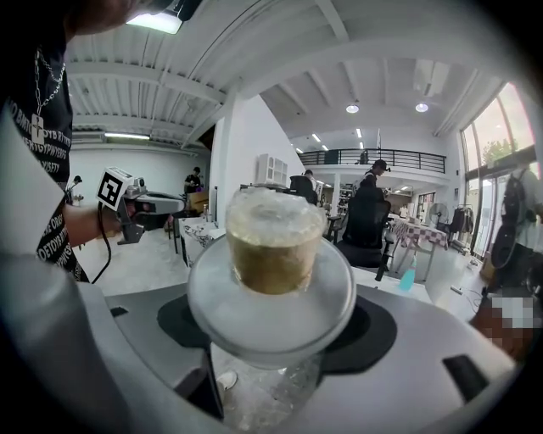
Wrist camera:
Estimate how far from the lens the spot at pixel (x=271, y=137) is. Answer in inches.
125.8 in.
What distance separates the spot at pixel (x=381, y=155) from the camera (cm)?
446.9 cm.
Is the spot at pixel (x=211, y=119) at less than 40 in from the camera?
No.
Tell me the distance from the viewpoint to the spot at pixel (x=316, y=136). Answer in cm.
609.0 cm.
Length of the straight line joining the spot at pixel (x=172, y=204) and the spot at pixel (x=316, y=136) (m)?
7.685 m.
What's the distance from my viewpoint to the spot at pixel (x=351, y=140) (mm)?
5358 mm.
